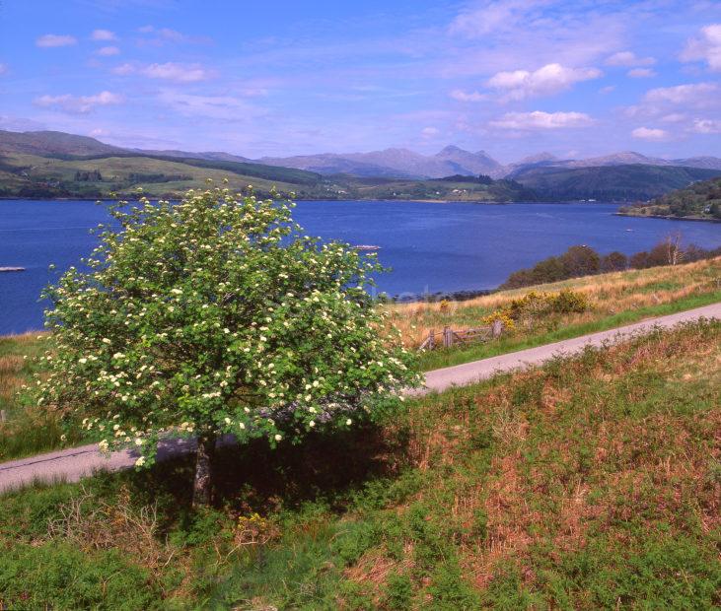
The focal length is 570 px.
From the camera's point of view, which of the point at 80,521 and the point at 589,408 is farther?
the point at 589,408

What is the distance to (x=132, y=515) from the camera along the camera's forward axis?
10617mm

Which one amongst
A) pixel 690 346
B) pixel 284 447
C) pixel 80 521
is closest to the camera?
pixel 80 521

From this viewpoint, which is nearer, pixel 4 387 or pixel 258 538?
pixel 258 538

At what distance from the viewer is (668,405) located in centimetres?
1312

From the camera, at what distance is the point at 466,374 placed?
1936 centimetres

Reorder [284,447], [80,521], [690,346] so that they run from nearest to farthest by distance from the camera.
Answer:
[80,521], [284,447], [690,346]

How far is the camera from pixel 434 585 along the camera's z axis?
26.8 ft

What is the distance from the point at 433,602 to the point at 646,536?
3.49 metres

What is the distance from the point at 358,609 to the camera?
767 cm

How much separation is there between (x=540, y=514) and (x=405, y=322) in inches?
823

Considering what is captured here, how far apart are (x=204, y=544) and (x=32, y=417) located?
26.6ft

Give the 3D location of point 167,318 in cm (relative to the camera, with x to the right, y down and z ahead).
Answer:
(-335, 23, 990)

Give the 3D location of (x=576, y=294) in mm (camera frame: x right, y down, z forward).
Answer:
(12387, -650, 32781)

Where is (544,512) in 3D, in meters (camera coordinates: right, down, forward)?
(3.19, 3.59, 9.89)

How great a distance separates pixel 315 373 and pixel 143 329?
2871 millimetres

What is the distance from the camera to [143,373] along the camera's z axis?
30.7ft

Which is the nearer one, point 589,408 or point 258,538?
point 258,538

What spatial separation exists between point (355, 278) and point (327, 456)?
14.2 ft

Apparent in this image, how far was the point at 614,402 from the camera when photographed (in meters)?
14.0

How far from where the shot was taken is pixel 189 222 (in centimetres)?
1128

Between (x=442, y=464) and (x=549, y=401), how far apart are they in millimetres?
4111

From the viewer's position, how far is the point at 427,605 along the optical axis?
7770 millimetres
